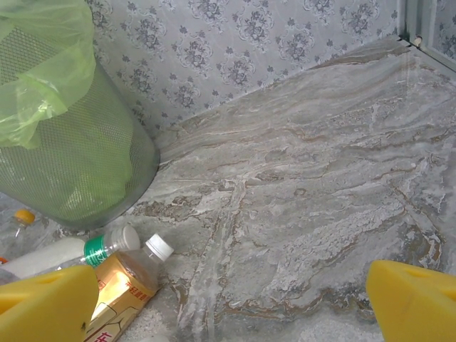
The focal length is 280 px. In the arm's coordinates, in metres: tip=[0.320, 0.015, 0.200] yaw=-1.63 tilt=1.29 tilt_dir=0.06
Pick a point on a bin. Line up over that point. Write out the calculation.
Bin: pixel (64, 142)
Where the gripper would land: below the picture
Gap right in the picture ~ -0.228 m
Gap up in the picture ~ 0.229 m
Picture right, in the arm's axes = (cos(yaw), sin(yaw)) = (cos(-1.63), sin(-1.63)) = (-0.059, -0.998)
Picture up, in the arm's axes = (-sin(yaw), cos(yaw)) = (0.998, -0.059)
Move = gap right * picture right + gap up * picture up = -0.228 * (-0.059, -0.998) + 0.229 * (0.998, -0.059) = (0.242, 0.214) m
New position = tip + move = (0.320, 0.015) + (0.242, 0.214) = (0.562, 0.229) m
Length of the move = sqrt(0.242**2 + 0.214**2) = 0.323 m
Lined up before moving (within 0.02 m)? 0.323 >= 0.02, so no
